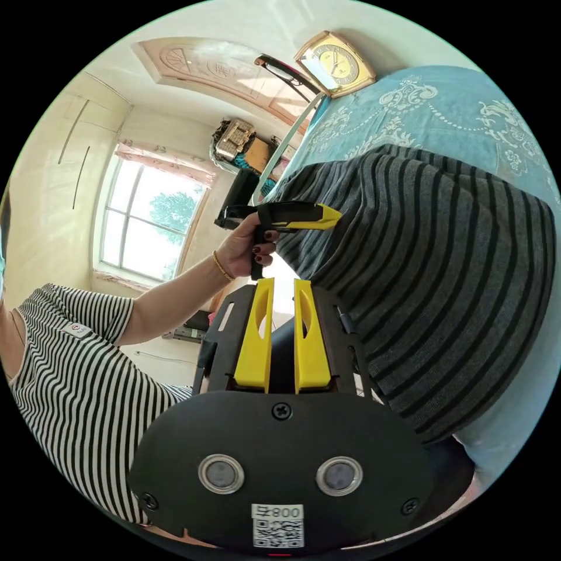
Q1. Give me the range from the camera to the spot at pixel <308, 276>. (Unit: metres)
A1. 0.35m

Q2. distance from camera to the spot at pixel <158, 169> in metres?
A2. 2.01m

Q3. What's the distance to the spot at pixel <195, 213> from the camera position in metres?
A3. 2.74m

Q4. distance the spot at pixel <196, 203> and the spot at pixel <183, 160>
(Unit: metres)
A4. 0.88m

Q5. how far apart the spot at pixel <158, 169> and the spot at pixel <175, 359>
(Unit: metres)
A5. 3.86m

Q6. I'm wondering how far the spot at pixel <308, 276> is from the spot at pixel <259, 356>. (Unit: metres)
A6. 0.29m

Q7. depth of the spot at pixel <183, 160>
(Unit: metres)
A7. 2.10m

Q8. Need the farther of the spot at pixel <259, 356> and the spot at pixel <175, 359> from the camera.
A8. The spot at pixel <175, 359>

